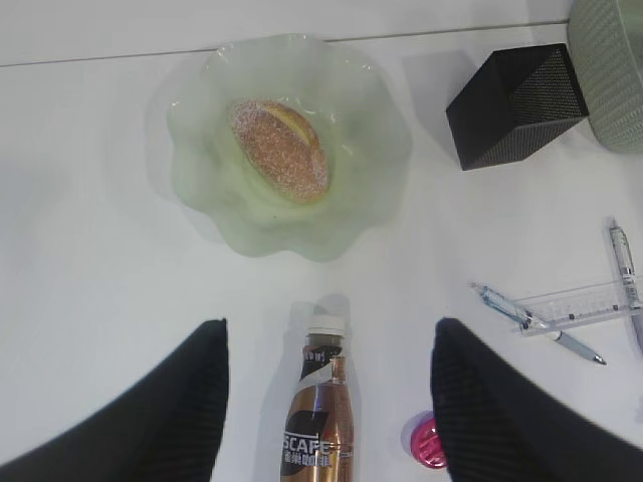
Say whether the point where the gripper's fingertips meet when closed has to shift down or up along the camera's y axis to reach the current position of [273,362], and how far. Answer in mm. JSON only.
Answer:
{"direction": "down", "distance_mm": 91}

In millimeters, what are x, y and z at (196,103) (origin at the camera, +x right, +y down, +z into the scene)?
(-113, -109, 444)

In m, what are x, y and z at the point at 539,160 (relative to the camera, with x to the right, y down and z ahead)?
(0.232, -0.069, 0.532)

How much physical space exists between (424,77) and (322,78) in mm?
125

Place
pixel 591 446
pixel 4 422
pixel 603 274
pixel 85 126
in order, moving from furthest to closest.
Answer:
pixel 603 274, pixel 85 126, pixel 4 422, pixel 591 446

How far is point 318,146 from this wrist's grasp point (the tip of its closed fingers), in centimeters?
34.1

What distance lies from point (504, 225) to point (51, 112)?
45.6 cm

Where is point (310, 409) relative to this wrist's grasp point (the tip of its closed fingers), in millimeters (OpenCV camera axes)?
(-11, 115, 274)

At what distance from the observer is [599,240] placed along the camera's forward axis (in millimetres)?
519

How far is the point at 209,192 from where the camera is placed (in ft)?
1.442

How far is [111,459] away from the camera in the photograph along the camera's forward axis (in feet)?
0.213

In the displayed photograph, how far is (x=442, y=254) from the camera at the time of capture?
491 mm

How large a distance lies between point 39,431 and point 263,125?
0.313 m

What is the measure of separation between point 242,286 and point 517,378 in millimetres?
381

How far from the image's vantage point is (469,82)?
0.469 meters

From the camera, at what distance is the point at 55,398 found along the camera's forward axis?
0.413 meters

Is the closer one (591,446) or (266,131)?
(591,446)

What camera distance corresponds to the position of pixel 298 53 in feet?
1.537

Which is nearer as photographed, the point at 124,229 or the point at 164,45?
the point at 124,229

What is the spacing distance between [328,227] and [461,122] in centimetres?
17.5

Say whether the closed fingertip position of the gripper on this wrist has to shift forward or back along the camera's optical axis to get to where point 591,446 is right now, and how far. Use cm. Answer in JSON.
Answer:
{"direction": "back", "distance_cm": 5.1}

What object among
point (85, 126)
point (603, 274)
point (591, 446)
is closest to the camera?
point (591, 446)

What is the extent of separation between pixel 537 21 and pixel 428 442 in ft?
1.549

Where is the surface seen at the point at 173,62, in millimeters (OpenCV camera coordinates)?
(-149, -162, 497)

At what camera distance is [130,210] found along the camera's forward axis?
0.458m

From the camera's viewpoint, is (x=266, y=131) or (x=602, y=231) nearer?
(x=266, y=131)

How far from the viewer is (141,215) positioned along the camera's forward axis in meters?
0.458
